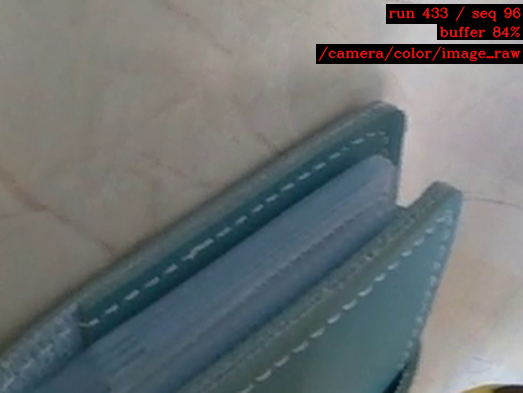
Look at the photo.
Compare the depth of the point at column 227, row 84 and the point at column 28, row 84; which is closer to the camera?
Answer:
The point at column 28, row 84
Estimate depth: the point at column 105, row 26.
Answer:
6.9 cm
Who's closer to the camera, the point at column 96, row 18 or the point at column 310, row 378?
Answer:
The point at column 96, row 18
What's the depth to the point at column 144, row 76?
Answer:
7.6 cm
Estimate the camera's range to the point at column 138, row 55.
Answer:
7.4 cm
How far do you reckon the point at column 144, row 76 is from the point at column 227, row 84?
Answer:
1.3 cm
